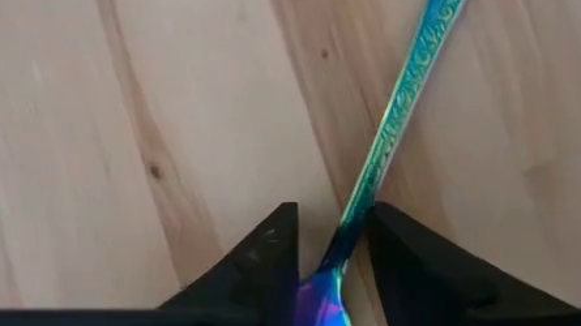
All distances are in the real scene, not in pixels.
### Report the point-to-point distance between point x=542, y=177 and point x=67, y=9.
About 5.5 inches

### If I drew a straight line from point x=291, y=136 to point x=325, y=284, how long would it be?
About 1.6 inches

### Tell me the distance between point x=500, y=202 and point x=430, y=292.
About 2.1 inches

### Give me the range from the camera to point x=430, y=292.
About 2.7 inches

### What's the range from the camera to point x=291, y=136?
About 4.5 inches

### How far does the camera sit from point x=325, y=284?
About 4.3 inches

